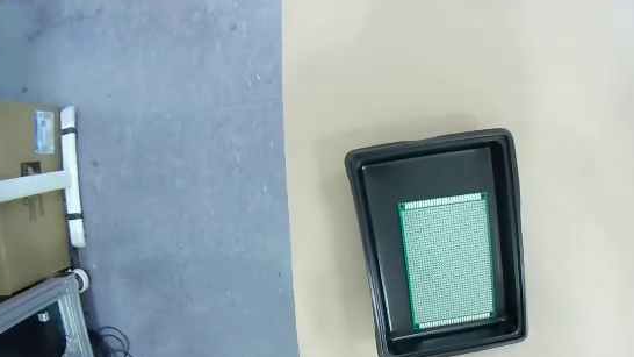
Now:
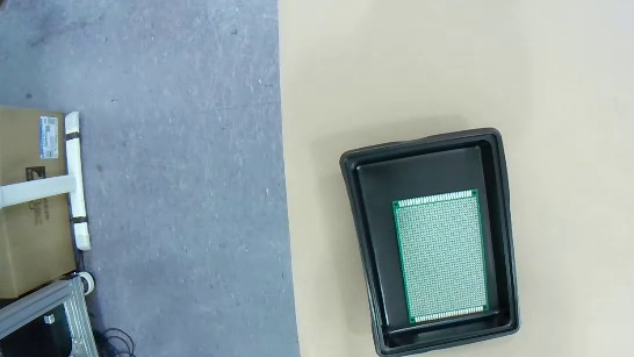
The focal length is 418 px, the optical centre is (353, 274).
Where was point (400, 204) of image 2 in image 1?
[406, 206]
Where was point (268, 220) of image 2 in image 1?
[266, 218]
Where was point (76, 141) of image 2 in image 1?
[71, 136]
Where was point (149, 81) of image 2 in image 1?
[146, 77]
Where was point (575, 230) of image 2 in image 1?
[584, 235]
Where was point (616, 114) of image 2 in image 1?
[627, 117]
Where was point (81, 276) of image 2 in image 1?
[76, 273]
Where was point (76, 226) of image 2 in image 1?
[71, 222]
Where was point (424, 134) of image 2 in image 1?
[432, 133]
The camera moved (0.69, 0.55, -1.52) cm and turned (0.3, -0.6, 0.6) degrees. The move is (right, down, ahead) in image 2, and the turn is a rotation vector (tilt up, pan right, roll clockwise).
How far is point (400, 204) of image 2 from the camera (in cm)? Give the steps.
Match in image 1: (406, 206)
Lens distortion: small
Corrected for the turn = (406, 206) rotated by (-0.3, 0.6, -0.6) degrees = (410, 208)
Parallax in x = 410 − 400 = 10 px
Pixels from centre = 410 − 353 = 57 px
Depth = (focal length × move right − pixels from centre × move ahead) ÷ parallax = (418 × 0.69 − 57 × (-1.52)) ÷ 10 = (288.42 − (-86.64)) ÷ 10 = 375.06 ÷ 10 = 37.5 cm
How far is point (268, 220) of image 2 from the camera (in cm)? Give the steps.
Match in image 1: (266, 218)
Lens distortion: small
Corrected for the turn = (266, 218) rotated by (-0.3, 0.6, -0.6) degrees = (270, 221)
Parallax in x = 270 − 268 = 2 px, too small to triangulate
Estimated depth ≈ 127.9 cm
